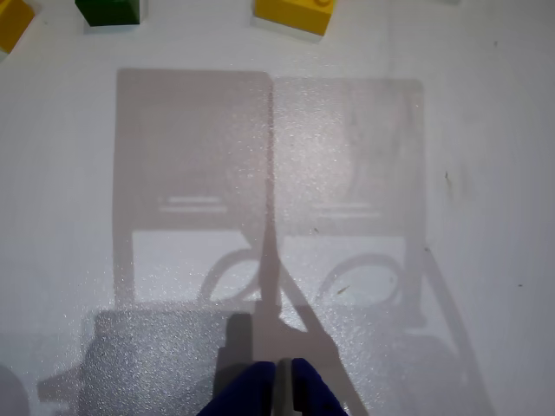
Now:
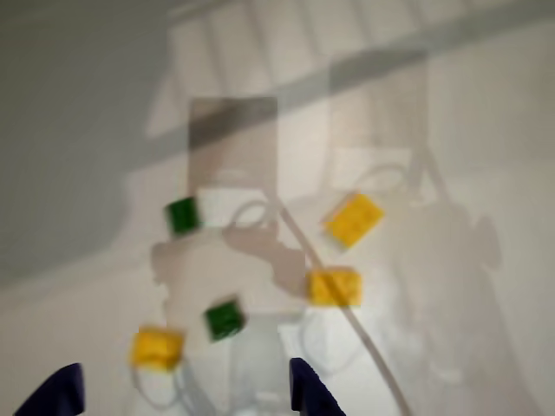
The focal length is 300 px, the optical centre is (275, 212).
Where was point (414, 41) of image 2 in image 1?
out of view
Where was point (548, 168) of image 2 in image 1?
out of view
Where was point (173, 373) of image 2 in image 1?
out of view
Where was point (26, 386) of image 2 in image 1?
out of view
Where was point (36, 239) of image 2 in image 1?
out of view
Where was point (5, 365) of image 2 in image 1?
out of view
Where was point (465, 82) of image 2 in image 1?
out of view
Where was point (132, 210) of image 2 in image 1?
out of view
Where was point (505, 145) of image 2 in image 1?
out of view
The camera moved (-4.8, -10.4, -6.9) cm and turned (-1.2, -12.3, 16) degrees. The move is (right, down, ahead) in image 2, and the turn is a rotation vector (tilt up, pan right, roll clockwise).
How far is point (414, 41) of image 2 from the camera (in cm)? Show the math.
Same point in image 1: out of view, so can't triangulate
Depth by eye ≈ 15.9 cm
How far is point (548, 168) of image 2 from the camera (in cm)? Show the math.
Same point in image 1: out of view, so can't triangulate
Depth by eye ≈ 14.6 cm
